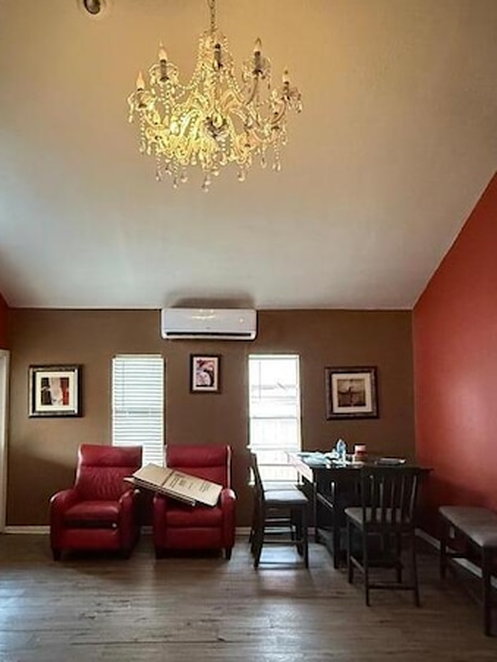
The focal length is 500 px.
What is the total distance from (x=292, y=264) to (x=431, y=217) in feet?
4.49

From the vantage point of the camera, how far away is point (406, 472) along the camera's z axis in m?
3.95

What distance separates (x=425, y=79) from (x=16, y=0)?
2706mm

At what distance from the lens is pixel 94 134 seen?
3871 millimetres

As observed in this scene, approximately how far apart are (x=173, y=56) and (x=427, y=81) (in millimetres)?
1754

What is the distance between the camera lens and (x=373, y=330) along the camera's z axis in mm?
6106

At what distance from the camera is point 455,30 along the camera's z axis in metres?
3.41

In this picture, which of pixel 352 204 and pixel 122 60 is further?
pixel 352 204

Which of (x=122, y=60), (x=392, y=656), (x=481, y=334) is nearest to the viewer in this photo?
(x=392, y=656)

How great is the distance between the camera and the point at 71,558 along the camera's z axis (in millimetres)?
4543

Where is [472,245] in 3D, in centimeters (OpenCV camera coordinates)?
(199, -74, 471)

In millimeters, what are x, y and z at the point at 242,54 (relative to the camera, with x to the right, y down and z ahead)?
(-56, -1832, 3497)

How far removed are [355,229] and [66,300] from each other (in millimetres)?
3257

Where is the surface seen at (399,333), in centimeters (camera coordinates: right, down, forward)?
(178, 6, 613)

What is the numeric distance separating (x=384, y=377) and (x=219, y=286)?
2248 mm

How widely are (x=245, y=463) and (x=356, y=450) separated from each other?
1.37 meters

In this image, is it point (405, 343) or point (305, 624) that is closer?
point (305, 624)

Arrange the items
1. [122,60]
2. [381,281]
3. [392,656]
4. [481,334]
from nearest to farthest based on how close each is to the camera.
1. [392,656]
2. [122,60]
3. [481,334]
4. [381,281]

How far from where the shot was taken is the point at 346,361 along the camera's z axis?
6.02 m

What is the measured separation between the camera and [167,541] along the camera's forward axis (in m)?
4.63

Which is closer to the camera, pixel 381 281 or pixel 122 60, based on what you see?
pixel 122 60

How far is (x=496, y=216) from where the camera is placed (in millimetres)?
4318

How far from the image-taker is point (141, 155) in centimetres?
408
